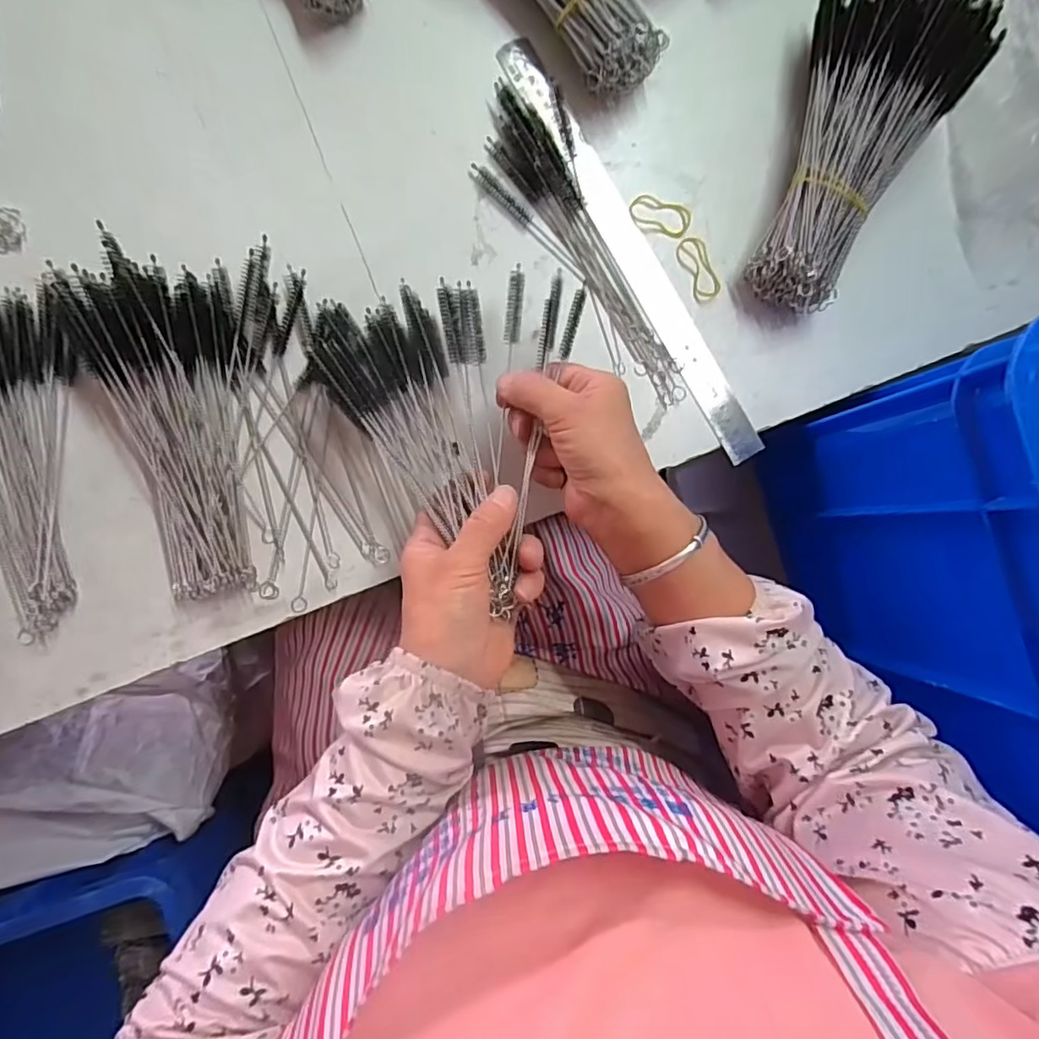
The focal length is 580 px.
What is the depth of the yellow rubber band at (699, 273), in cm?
40.9
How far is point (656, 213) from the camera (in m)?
0.40
